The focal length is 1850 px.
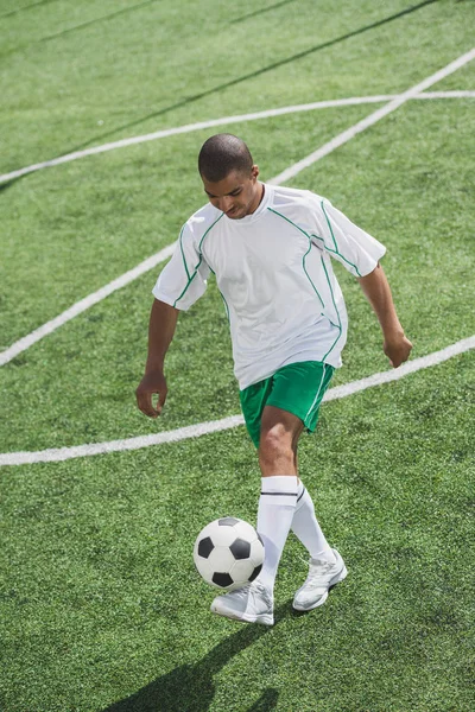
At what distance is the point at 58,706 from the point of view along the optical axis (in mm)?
8016

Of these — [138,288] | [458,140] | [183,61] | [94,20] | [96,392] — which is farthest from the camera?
[94,20]

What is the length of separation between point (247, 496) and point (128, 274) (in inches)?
212

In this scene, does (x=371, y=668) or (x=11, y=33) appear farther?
(x=11, y=33)

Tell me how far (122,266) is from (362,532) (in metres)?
6.54

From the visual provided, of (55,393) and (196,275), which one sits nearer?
(196,275)

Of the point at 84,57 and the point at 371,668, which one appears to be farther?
the point at 84,57

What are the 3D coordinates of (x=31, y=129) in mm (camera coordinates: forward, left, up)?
(22250, 2483, 2727)

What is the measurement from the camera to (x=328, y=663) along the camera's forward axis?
793 centimetres

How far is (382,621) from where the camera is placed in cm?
827

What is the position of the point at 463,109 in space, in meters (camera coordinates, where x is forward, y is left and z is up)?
(18.64, -2.28, 2.49)

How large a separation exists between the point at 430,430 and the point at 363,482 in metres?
0.76

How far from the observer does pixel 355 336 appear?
41.4 feet

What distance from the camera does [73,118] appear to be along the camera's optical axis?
22437 millimetres

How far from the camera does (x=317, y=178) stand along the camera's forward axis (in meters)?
17.0

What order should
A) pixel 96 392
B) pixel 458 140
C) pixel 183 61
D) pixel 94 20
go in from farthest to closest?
pixel 94 20 → pixel 183 61 → pixel 458 140 → pixel 96 392

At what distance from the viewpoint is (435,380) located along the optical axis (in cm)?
1145

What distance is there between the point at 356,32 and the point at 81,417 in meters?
13.4

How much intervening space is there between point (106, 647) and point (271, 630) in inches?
30.3

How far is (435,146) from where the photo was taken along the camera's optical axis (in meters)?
17.4

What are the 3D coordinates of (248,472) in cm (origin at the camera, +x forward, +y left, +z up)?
(1045, -6, -66)

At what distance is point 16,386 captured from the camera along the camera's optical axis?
1284 cm

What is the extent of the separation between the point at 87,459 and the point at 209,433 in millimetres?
756
